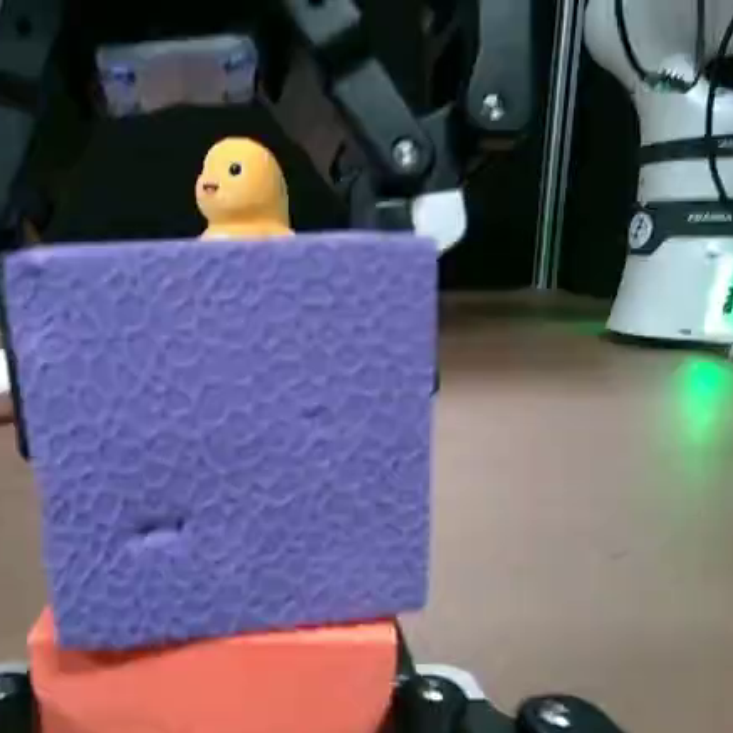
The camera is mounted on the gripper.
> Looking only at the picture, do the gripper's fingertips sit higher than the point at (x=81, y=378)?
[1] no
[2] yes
1
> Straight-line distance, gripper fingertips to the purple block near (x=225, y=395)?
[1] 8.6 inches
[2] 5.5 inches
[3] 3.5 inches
3
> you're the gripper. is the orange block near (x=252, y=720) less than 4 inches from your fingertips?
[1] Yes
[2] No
1
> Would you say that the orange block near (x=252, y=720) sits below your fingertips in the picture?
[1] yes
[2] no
1
